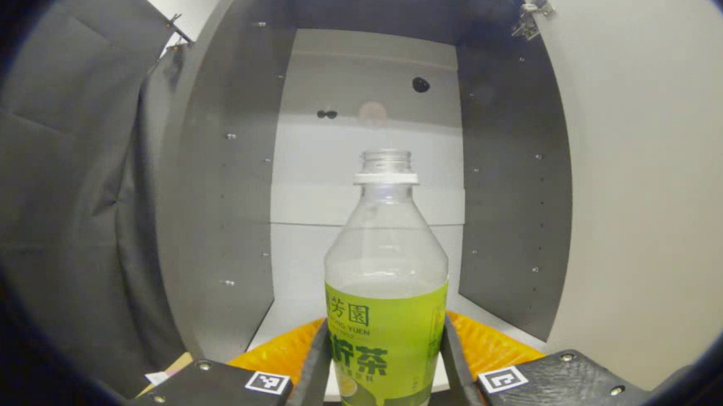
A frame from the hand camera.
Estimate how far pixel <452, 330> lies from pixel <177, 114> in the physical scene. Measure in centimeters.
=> I get 23.0 centimeters.
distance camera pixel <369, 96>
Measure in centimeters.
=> That's 48.5 centimeters.
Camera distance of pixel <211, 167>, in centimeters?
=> Looks like 20.8 centimeters.
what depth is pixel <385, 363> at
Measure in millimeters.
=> Roughly 103 millimeters.
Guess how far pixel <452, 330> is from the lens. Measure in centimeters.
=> I'd estimate 11.4 centimeters.
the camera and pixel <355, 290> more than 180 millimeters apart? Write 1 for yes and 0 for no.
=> 0
